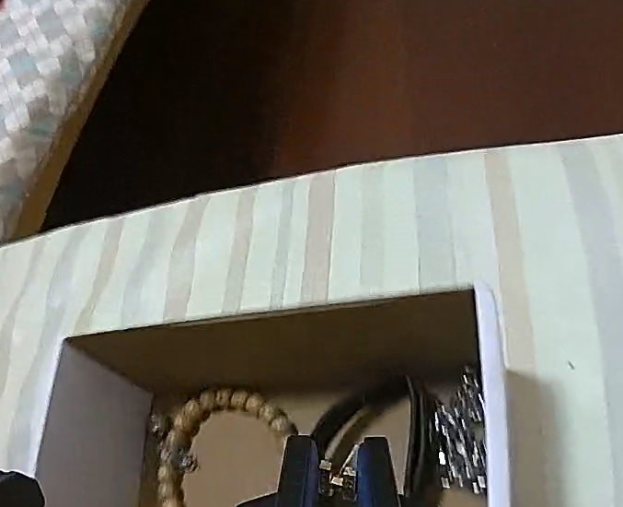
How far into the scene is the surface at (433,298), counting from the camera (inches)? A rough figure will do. 7 inches
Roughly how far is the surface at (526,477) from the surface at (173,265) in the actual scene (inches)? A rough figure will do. 9 inches
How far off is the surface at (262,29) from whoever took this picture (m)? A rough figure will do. 1.29 metres
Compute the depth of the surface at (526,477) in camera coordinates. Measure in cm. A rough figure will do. 20 centimetres
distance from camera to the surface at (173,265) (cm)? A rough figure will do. 32 centimetres
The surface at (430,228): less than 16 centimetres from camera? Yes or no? no
